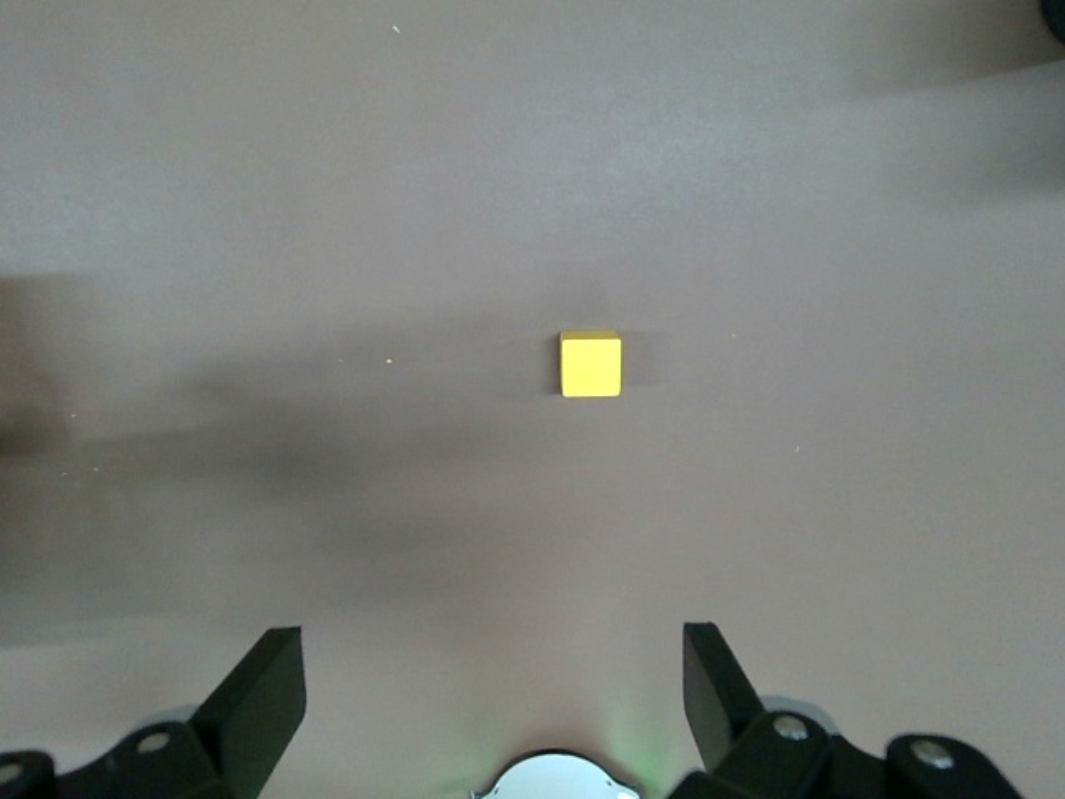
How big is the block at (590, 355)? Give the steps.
Actual span ≈ 5.5 cm
Edge pixels: (590, 332), (590, 397)
Apparent span = 397 - 332 = 65 px
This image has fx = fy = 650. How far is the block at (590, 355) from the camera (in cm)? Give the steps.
Depth = focal length * actual span / apparent span = 650 * 5.5 / 65 = 55.0 cm
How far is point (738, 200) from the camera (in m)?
0.551
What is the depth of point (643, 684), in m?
0.688
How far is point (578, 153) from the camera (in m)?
0.542
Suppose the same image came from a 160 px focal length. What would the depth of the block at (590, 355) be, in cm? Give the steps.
Depth = focal length * actual span / apparent span = 160 * 5.5 / 65 = 13.5 cm
